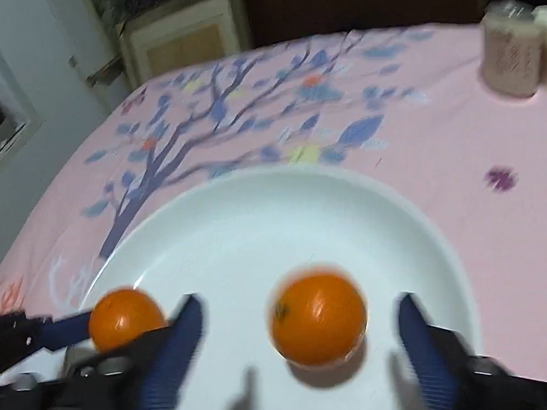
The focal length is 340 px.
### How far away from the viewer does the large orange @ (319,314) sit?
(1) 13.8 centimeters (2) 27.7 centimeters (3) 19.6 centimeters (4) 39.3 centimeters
1

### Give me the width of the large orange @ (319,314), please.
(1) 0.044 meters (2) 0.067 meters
1

